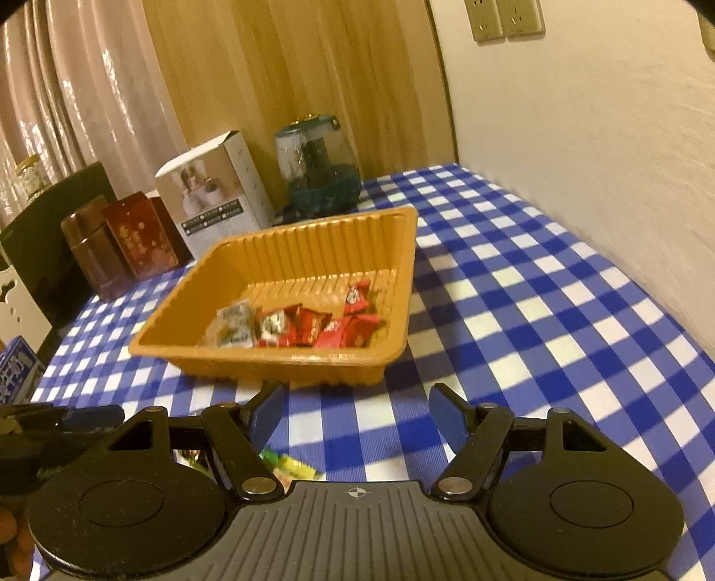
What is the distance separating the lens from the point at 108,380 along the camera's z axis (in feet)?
1.16

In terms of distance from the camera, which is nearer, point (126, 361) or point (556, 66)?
point (556, 66)

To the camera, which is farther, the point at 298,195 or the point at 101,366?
the point at 298,195

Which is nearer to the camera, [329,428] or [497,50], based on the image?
[329,428]

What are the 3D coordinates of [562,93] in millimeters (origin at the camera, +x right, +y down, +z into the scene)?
(235, -246, 269)

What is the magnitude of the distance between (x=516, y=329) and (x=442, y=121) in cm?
50.3

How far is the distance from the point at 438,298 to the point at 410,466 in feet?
0.57

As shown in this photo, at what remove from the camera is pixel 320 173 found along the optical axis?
0.49 m

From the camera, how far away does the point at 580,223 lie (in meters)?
0.34

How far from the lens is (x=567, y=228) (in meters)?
0.37

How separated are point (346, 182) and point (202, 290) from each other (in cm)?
28.5

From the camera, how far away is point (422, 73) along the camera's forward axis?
1.695ft

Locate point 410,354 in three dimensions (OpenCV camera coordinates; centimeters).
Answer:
(4.5, 3.9, 28.2)

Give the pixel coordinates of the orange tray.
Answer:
(286,362)

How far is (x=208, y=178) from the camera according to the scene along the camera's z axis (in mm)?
443

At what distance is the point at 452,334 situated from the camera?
288mm

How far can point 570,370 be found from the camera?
0.22m

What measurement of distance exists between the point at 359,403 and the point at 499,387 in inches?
4.30
